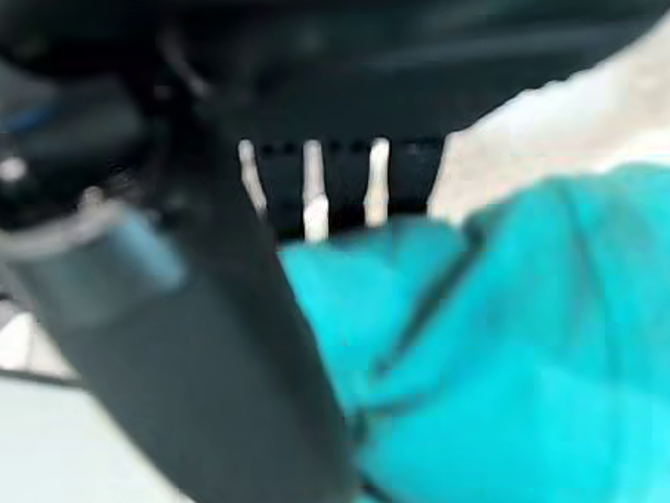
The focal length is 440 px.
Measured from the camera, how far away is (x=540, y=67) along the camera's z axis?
0.06m

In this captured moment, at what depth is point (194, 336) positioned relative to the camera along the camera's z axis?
0.07 metres

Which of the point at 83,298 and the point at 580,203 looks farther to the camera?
the point at 580,203

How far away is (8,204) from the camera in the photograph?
0.06m

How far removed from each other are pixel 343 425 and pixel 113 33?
7.3cm

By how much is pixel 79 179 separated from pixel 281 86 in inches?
1.11

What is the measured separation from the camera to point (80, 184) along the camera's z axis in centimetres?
5.6

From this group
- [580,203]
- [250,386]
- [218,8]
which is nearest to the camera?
[218,8]

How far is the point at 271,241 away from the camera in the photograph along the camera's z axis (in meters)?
0.07

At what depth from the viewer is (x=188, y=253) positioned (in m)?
0.06

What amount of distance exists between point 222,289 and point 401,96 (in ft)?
0.13

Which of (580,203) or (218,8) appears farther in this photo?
(580,203)

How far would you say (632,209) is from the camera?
0.10 meters

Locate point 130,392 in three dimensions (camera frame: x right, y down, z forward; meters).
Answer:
(-0.032, 0.022, 0.070)

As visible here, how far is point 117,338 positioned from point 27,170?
0.98 inches

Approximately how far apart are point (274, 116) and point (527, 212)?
0.07 metres

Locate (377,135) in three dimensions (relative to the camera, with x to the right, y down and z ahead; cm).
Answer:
(0.7, -1.9, 7.4)

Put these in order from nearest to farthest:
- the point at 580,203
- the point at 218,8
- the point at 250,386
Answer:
the point at 218,8
the point at 250,386
the point at 580,203

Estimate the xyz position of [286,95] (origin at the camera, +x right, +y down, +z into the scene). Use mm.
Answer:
(-7, -22, 62)

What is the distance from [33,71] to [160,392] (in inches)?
1.86

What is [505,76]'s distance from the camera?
0.06 metres

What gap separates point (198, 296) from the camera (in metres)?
0.06
